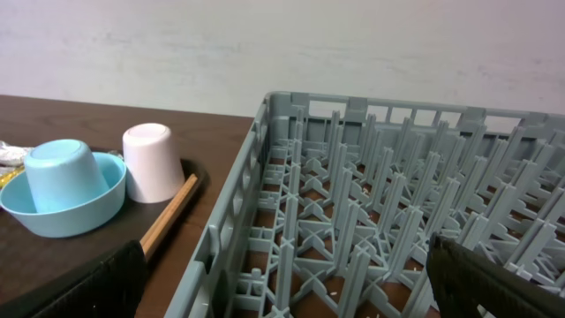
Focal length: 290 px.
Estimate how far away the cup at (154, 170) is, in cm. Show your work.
Real span ≈ 9.9 cm
Opposite edges: (150, 123), (157, 202)
Span in the image = √((157 − 150)² + (202 − 123)²) = 79 px
Depth = focal length × real span / span in the image = 290 × 9.9 / 79 = 36.3 cm
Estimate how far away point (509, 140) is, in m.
0.42
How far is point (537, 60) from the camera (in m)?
0.50
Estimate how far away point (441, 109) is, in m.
0.45
